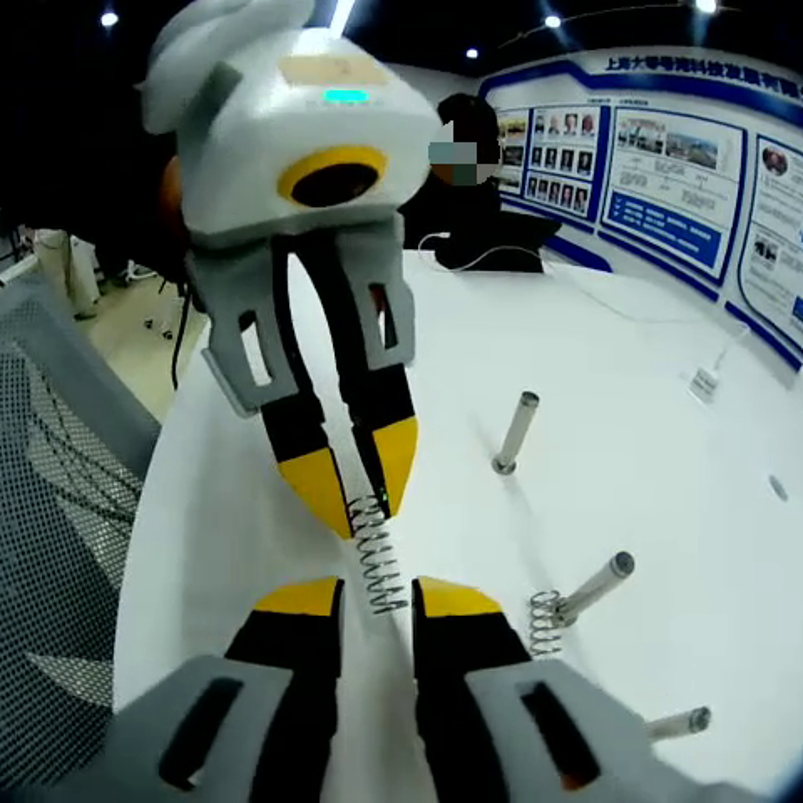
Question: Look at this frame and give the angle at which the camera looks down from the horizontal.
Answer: ~38 deg.

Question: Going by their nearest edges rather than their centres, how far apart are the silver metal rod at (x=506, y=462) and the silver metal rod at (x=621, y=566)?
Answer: ~9.5 cm.

